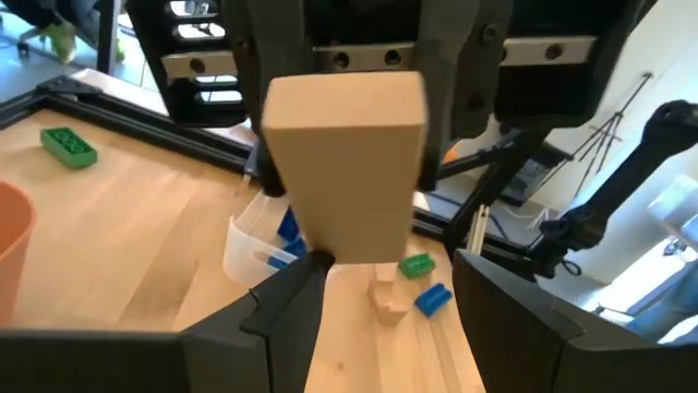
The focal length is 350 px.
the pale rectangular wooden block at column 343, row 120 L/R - Left
